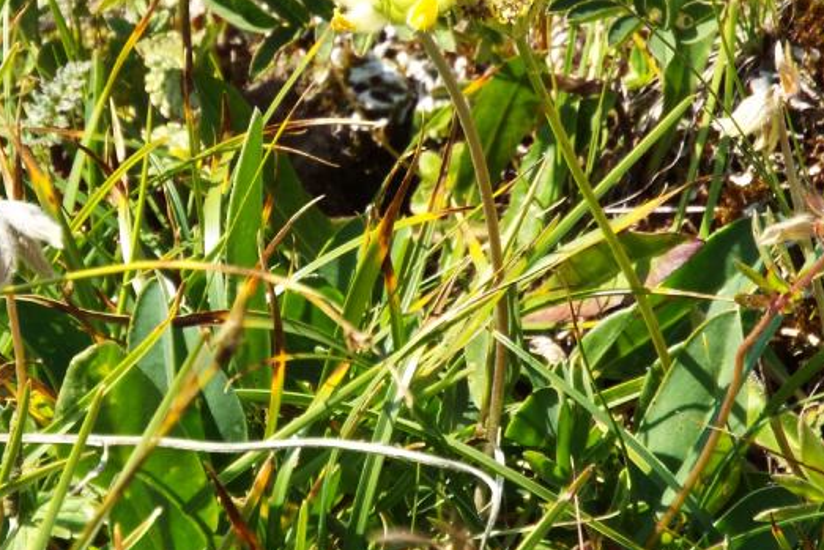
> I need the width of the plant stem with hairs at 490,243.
About 0.003 metres.
